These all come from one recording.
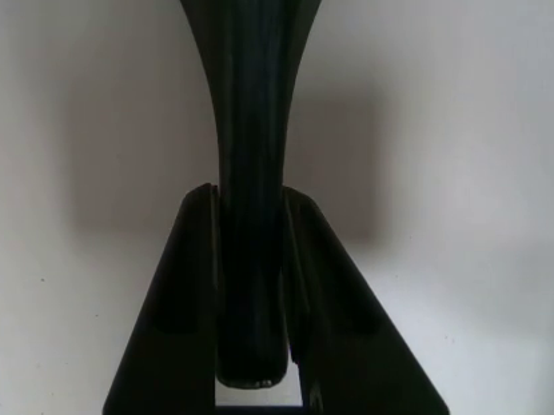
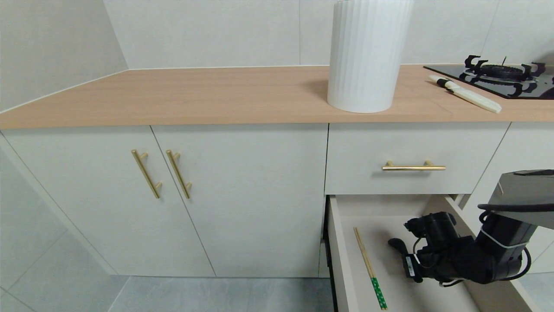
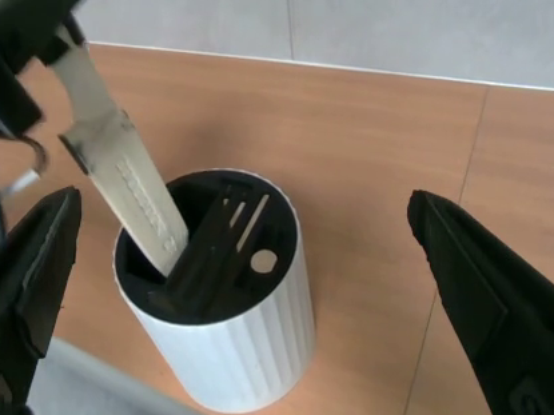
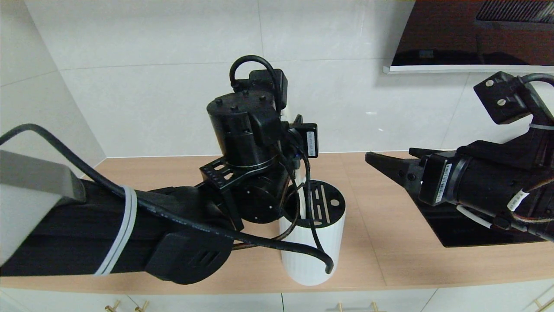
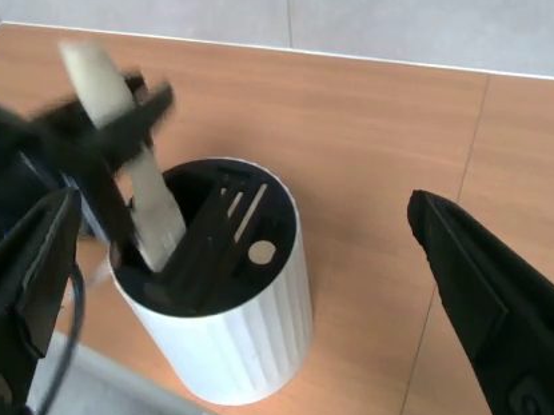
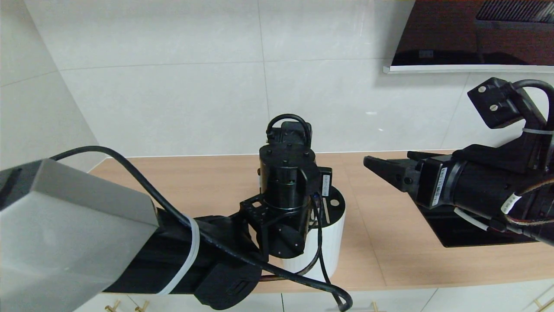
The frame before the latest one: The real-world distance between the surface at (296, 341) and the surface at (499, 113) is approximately 468 millimetres.
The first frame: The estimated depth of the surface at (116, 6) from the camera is 131 millimetres.
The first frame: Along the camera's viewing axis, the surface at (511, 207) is 167 millimetres out.
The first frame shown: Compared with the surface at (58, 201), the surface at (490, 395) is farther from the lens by 35 millimetres.
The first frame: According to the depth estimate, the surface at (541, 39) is 152 millimetres from the camera.
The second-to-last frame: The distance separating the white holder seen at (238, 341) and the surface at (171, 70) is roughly 646 millimetres.
